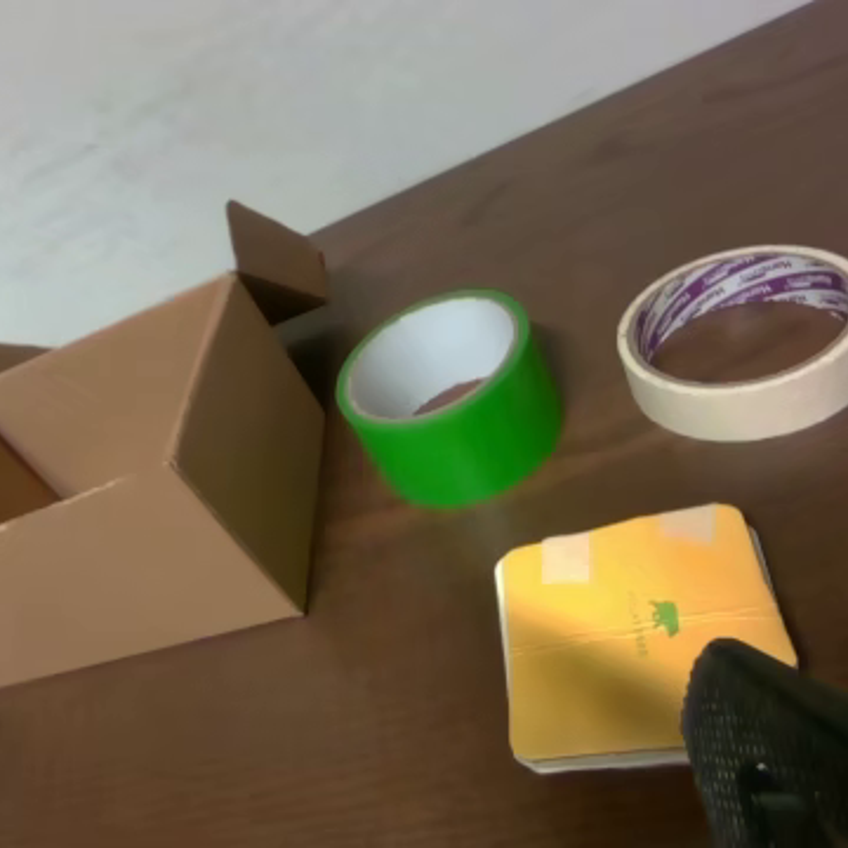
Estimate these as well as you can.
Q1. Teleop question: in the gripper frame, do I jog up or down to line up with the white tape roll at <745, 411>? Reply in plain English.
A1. For pointing at the white tape roll at <745, 411>, the required vertical shift in the gripper's frame is down.

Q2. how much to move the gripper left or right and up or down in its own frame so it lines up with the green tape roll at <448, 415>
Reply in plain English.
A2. It's 4.9 cm to the right and 5.0 cm down.

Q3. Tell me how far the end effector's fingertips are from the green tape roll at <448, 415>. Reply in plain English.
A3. The gap is 21.0 cm.

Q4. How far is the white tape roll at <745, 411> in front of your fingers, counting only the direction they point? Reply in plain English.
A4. Estimated 17.8 cm.

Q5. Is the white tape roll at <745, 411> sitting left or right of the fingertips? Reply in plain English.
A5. The white tape roll at <745, 411>? right.

